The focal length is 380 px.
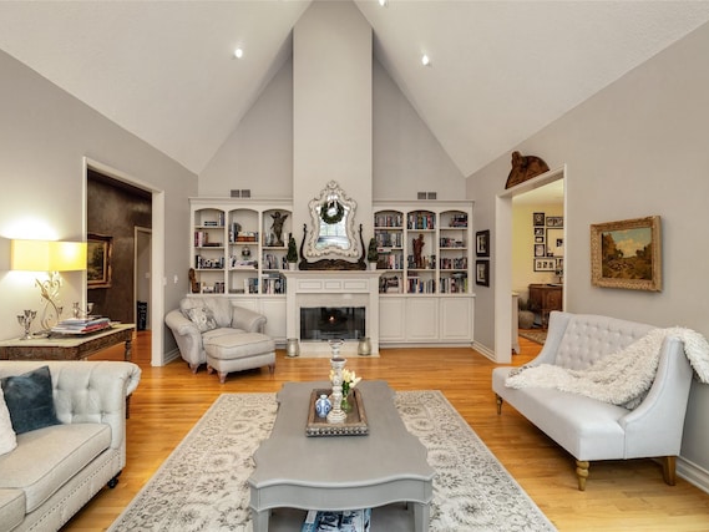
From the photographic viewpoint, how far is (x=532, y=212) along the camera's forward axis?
29.0 feet

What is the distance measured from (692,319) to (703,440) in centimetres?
76

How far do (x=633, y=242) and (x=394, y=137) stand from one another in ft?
14.6

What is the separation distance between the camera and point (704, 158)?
2447mm

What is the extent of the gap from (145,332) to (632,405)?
764 centimetres

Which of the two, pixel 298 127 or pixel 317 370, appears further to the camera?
pixel 298 127

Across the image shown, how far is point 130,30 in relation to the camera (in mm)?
3303

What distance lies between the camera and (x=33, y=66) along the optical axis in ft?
9.39

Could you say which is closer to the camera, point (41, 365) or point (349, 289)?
point (41, 365)

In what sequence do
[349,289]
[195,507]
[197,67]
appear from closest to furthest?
[195,507] → [197,67] → [349,289]

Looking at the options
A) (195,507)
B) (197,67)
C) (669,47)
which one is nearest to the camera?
(195,507)

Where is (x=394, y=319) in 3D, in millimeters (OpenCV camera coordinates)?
(663, 895, 6303)

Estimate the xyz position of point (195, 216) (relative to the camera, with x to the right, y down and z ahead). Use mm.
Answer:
(-2651, -828, 6197)

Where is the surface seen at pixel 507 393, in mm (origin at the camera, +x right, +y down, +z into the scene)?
(1292, 1073, 3203)

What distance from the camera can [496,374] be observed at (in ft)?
11.3

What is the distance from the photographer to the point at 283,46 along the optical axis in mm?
6034

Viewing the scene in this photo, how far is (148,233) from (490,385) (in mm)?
7192

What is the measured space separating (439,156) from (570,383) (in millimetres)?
4729

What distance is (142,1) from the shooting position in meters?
3.19

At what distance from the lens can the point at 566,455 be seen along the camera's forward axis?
280cm

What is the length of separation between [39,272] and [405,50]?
16.6 ft

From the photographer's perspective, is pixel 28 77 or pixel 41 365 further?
pixel 28 77

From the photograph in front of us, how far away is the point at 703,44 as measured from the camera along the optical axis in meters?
2.44
